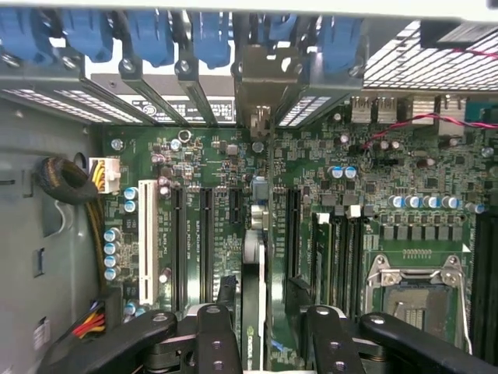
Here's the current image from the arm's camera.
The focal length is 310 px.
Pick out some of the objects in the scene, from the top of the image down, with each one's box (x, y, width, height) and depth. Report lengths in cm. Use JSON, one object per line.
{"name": "blue plastic latch", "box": [0, 7, 56, 58], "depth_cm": 9.5}
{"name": "blue plastic latch", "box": [61, 9, 53, 54], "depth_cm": 9.4}
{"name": "blue plastic latch", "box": [127, 10, 47, 57], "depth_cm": 9.4}
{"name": "blue plastic latch", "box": [192, 12, 39, 57], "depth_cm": 9.5}
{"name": "blue plastic latch", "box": [268, 14, 29, 27], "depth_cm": 10.1}
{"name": "blue plastic latch", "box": [317, 16, 46, 57], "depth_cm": 9.7}
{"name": "green motherboard", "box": [103, 116, 391, 255], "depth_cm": 22.5}
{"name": "white power connector", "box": [89, 157, 32, 37], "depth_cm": 20.0}
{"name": "black cable bundle", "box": [35, 157, 71, 133], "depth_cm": 15.6}
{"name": "blue capacitor", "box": [344, 166, 13, 13], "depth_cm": 21.4}
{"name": "white PCI slot", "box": [138, 180, 21, 125], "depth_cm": 20.8}
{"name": "blue capacitor", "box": [123, 187, 16, 13], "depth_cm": 21.2}
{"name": "black expansion slot", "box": [199, 188, 15, 115], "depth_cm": 22.0}
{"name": "black expansion slot", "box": [171, 188, 17, 124], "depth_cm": 22.1}
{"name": "black expansion slot", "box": [229, 188, 15, 36], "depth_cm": 21.9}
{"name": "black expansion slot", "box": [285, 189, 16, 90], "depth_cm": 21.6}
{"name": "black expansion slot", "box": [470, 213, 28, 152], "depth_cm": 22.9}
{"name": "blue capacitor", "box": [103, 228, 18, 14], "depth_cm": 21.3}
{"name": "blue capacitor", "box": [103, 242, 17, 13], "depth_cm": 21.2}
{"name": "blue capacitor", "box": [104, 266, 17, 15], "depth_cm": 21.3}

